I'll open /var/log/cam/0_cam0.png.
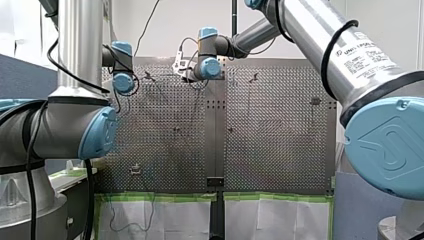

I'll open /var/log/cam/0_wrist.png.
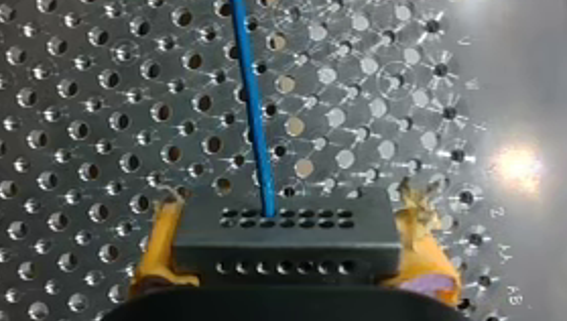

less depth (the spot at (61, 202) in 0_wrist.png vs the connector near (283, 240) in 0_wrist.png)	the connector near (283, 240) in 0_wrist.png
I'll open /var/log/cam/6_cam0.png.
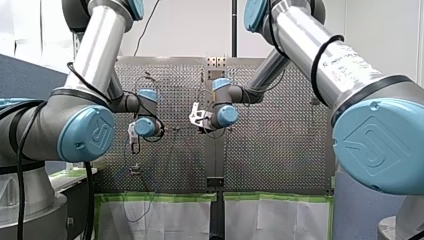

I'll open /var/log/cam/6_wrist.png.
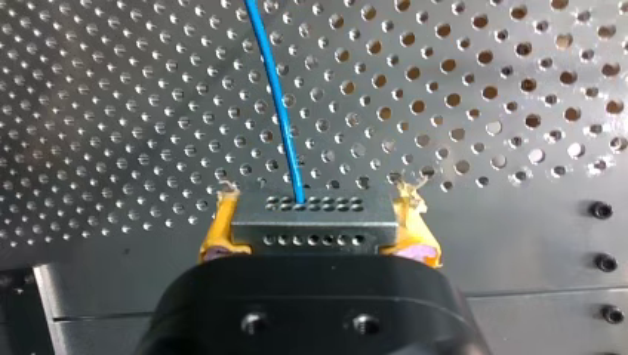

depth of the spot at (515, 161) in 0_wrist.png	28.1 centimeters
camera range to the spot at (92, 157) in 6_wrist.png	34.4 centimeters
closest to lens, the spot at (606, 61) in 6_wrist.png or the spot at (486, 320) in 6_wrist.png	the spot at (606, 61) in 6_wrist.png
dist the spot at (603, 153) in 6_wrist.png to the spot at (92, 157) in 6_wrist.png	34.3 centimeters
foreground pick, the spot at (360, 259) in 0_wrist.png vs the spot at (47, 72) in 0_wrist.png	the spot at (360, 259) in 0_wrist.png
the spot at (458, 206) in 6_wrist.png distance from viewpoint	26.7 centimeters
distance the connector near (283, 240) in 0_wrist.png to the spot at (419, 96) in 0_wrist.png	19.0 centimeters
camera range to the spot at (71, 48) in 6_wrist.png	33.3 centimeters
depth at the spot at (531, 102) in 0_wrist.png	28.0 centimeters
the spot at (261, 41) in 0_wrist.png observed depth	28.5 centimeters
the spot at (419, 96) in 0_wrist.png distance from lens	28.3 centimeters
